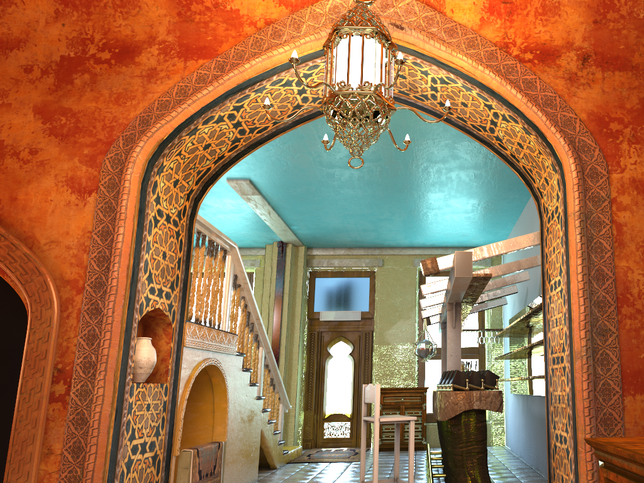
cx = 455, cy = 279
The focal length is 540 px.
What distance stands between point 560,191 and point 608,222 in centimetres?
58

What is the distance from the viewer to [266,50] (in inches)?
182

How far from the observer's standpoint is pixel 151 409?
15.3 ft

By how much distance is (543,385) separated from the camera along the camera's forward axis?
778cm

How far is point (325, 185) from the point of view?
8496 mm

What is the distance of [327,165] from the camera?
25.4 feet

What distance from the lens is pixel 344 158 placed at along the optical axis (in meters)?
7.49

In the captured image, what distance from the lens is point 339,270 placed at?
12297 millimetres

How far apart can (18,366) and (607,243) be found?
532cm

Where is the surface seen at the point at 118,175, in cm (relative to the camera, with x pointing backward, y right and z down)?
(-437, -273, -85)

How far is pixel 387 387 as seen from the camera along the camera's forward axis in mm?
11765

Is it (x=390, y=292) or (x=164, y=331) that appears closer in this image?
(x=164, y=331)

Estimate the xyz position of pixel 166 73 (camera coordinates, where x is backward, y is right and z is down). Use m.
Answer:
(-4.59, -2.47, -1.77)

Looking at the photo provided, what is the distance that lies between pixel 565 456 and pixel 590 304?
132 cm

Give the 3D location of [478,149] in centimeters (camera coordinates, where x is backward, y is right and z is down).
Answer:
(-728, 34, -177)

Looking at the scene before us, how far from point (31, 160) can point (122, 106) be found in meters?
0.82

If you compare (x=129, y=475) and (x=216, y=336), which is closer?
(x=129, y=475)

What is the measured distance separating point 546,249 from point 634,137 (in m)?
1.32

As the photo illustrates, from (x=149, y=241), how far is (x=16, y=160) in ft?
3.90

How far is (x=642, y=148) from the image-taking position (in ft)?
15.3

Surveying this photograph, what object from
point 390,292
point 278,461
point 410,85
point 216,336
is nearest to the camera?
point 410,85

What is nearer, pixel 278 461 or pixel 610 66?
pixel 610 66

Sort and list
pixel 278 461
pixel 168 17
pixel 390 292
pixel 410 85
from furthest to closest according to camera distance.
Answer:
pixel 390 292
pixel 278 461
pixel 410 85
pixel 168 17
